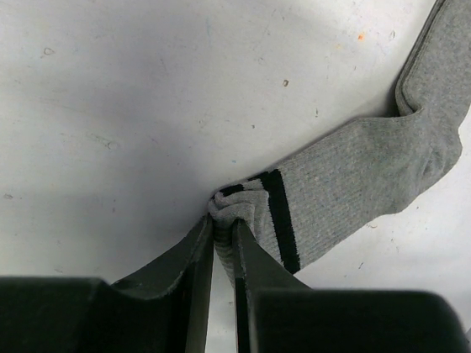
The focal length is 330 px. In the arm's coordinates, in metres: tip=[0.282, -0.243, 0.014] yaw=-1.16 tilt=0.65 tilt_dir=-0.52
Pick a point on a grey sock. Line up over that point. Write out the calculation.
Grey sock: at (363, 172)
Where the gripper would land: (222, 224)
Error right in the image ≈ 0.085 m
Error up in the image ≈ 0.007 m
Image right, in the arm's axes = (cos(yaw), sin(yaw)) = (cos(-1.16), sin(-1.16)) = (0.399, -0.917)
Image up, in the arm's axes = (-sin(yaw), cos(yaw)) = (0.917, 0.399)
Move = error right × image right + error up × image up = 0.085 × (0.399, -0.917) + 0.007 × (0.917, 0.399) = (0.040, -0.075) m
Goal = tip + move = (0.282, -0.243) + (0.040, -0.075) = (0.322, -0.318) m
Length of the move = √(0.040² + (-0.075)²) = 0.085 m
Lined up before moving (within 0.02 m)? 0.085 ≥ 0.02, so no
